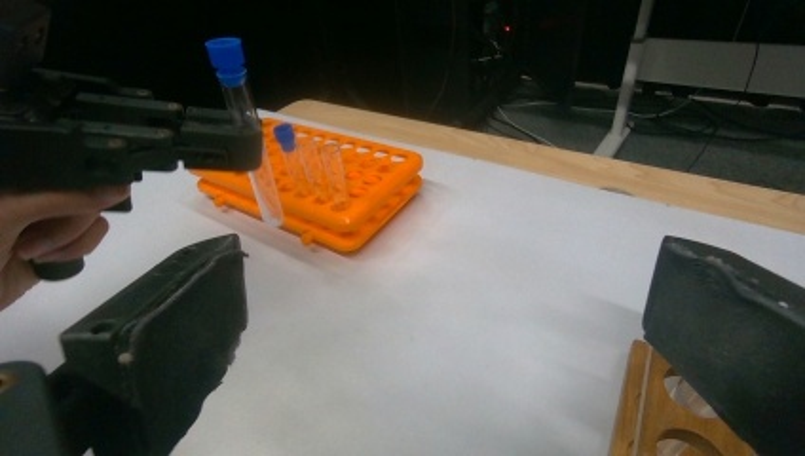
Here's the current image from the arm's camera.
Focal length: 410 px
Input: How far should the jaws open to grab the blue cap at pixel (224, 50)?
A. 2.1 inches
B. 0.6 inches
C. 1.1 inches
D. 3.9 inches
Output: B
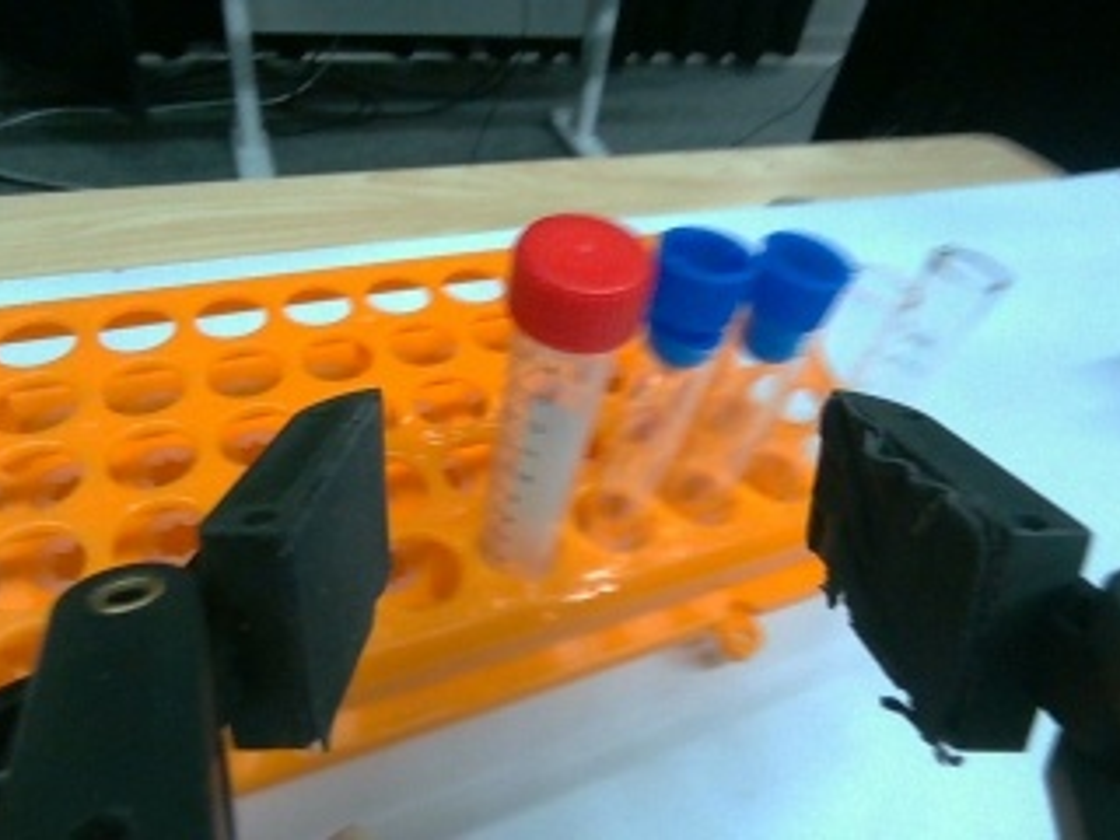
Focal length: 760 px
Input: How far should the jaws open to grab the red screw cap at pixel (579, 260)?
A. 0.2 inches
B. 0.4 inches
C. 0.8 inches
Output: C
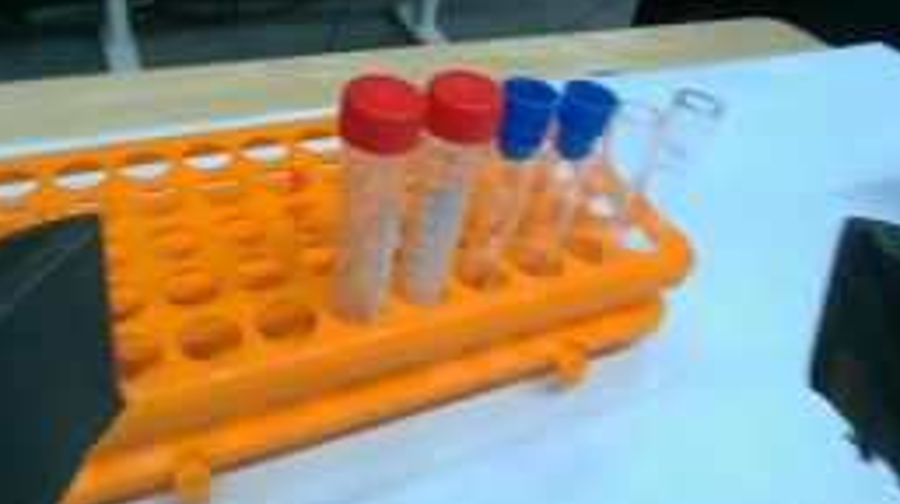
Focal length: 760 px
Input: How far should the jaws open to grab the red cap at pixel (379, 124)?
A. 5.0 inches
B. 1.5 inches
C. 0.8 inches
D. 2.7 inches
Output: C
